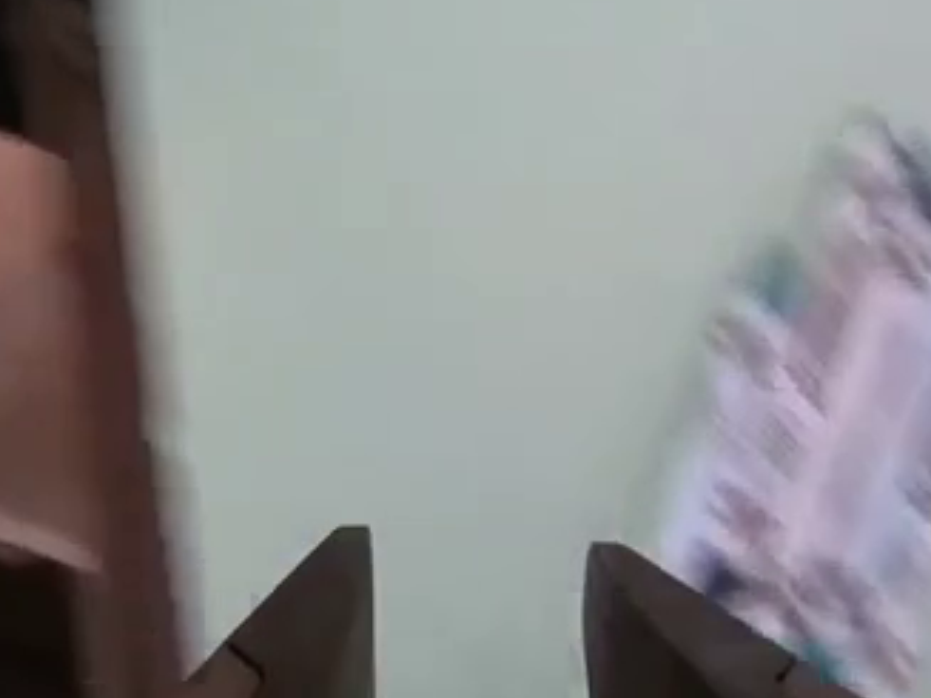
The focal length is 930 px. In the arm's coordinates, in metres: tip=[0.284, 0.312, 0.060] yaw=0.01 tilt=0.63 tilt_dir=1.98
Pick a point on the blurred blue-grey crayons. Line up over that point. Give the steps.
Blurred blue-grey crayons: pixel (852, 400)
Spot straight below the gripper: (537, 596)
Error right in the picture ~ 0.052 m
Error up in the picture ~ 0.030 m
Picture right, in the arm's axes = (cos(yaw), sin(yaw)) = (cos(0.01), sin(0.01)) = (1.000, 0.010)
Picture up, in the arm's axes = (-sin(yaw), cos(yaw)) = (-0.010, 1.000)
Move = error right * picture right + error up * picture up = 0.052 * (1.000, 0.010) + 0.030 * (-0.010, 1.000) = (0.052, 0.031) m
Goal = tip + move = (0.284, 0.312) + (0.052, 0.031) = (0.336, 0.343) m
Distance to move = sqrt(0.052**2 + 0.031**2) = 0.061 m
Lined up before the move (within 0.02 m)? 0.061 >= 0.02, so no
